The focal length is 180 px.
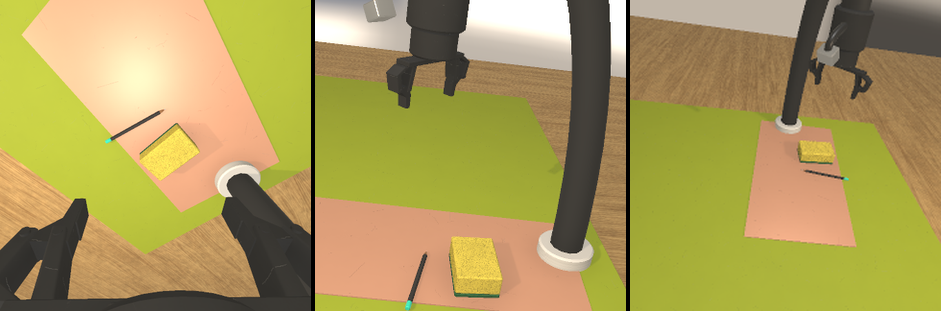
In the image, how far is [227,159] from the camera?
1.324 feet

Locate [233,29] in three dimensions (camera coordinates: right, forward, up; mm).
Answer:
(118, 296, 192)

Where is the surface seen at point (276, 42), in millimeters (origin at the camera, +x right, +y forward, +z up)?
(188, 310, 177)

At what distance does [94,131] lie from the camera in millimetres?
353

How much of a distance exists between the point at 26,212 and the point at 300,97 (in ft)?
6.331

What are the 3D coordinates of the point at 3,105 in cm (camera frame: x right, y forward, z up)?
(-28.2, 31.5, 9.2)

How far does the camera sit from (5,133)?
0.339m

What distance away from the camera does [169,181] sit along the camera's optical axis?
41.9 cm

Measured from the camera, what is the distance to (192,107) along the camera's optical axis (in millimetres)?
345

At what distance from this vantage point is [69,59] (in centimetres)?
29.1

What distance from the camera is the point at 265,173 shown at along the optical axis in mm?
429

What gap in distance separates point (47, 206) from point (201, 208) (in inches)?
59.64

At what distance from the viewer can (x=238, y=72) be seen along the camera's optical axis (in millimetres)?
326

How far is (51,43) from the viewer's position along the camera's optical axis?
0.278 meters
